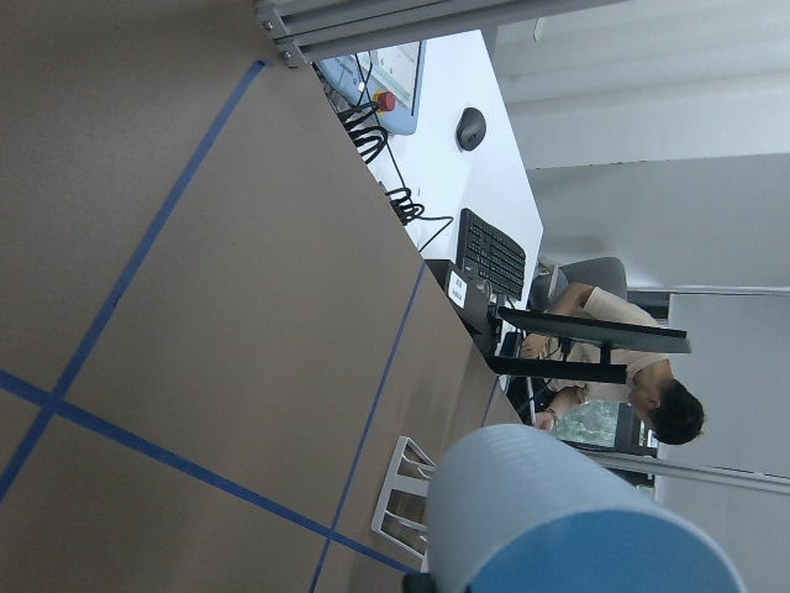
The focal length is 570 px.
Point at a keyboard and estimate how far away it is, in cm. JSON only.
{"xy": [489, 256], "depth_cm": 134.1}
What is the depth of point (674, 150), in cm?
215.0
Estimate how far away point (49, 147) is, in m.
0.372
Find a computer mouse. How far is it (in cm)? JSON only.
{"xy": [470, 132], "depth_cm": 119.5}
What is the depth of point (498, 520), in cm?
19.7
